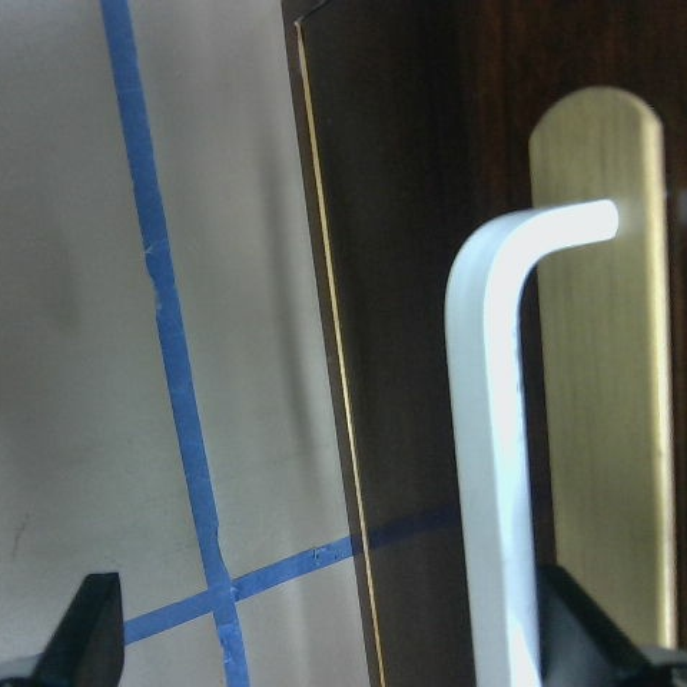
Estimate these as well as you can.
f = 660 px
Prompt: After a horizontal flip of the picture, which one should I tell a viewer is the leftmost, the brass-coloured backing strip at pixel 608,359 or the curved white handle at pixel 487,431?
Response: the brass-coloured backing strip

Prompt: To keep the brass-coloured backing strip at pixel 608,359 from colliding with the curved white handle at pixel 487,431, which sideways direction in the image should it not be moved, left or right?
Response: left

